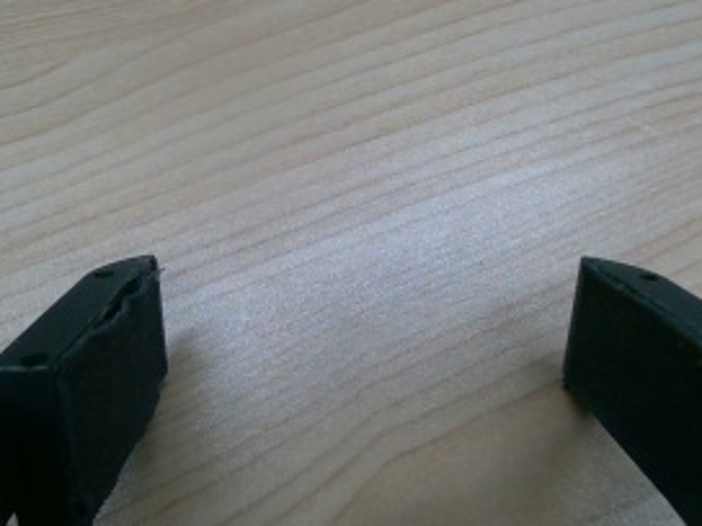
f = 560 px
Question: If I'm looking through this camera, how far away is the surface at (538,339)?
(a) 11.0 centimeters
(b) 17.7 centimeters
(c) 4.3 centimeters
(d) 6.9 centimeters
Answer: (a) 11.0 centimeters

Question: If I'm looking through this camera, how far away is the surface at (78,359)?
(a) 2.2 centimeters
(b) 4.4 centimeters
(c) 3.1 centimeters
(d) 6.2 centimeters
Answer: (d) 6.2 centimeters

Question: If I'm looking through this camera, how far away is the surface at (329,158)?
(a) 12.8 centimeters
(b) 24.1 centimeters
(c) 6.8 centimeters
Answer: (a) 12.8 centimeters

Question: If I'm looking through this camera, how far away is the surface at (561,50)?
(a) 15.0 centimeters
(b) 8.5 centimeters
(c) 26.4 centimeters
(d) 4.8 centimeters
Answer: (a) 15.0 centimeters

